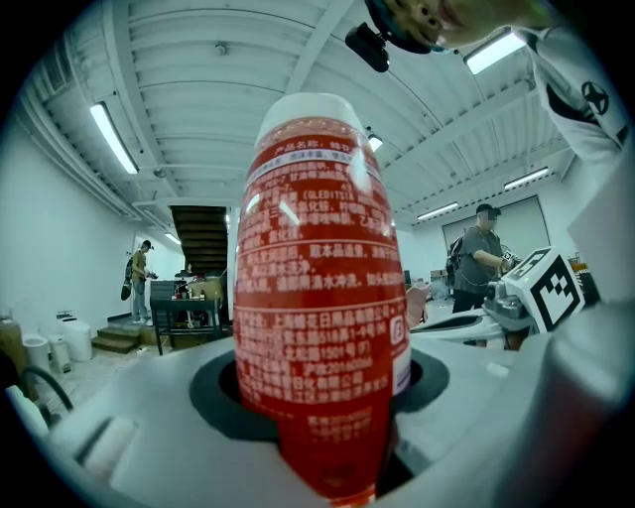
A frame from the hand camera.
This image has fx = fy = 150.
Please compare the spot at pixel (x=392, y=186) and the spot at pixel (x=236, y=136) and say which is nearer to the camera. spot at pixel (x=236, y=136)
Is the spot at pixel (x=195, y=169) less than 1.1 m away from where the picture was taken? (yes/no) no
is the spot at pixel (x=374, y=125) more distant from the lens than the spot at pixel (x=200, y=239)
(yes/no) no
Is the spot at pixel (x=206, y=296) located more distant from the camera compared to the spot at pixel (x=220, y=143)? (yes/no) yes
